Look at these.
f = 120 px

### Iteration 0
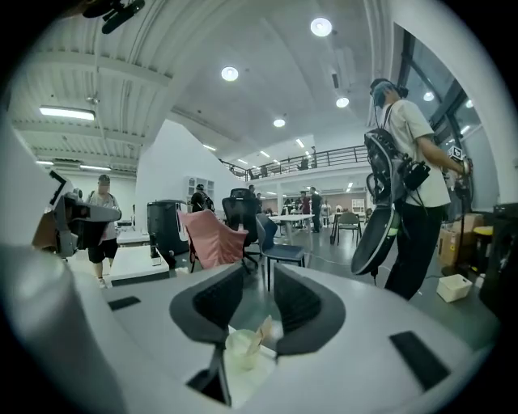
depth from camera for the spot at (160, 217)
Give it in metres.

Somewhere near 1.82 m.

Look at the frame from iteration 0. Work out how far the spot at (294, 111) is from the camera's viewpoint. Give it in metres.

I'd say 4.85 m.


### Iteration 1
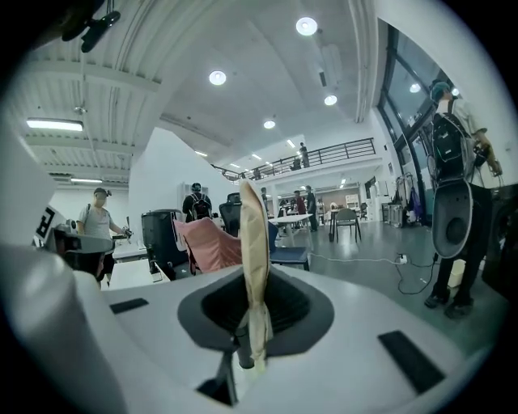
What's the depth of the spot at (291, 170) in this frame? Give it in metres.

The depth is 6.11 m.

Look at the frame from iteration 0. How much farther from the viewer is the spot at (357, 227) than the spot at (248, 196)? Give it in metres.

That's about 0.55 m.

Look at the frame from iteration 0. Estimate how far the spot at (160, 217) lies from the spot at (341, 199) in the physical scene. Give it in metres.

I get 7.58 m.

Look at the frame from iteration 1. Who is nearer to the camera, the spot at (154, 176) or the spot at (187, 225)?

It's the spot at (187, 225).

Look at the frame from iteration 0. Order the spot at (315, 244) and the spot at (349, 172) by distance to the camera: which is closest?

The closer one is the spot at (315, 244).

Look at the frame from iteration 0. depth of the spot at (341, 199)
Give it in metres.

6.01 m.

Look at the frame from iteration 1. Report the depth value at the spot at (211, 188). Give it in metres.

Roughly 4.10 m from the viewpoint.

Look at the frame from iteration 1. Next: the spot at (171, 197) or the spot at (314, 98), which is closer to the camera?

The spot at (171, 197), by the look of it.

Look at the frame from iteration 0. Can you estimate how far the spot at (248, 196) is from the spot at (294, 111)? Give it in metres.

I'd say 5.66 m.

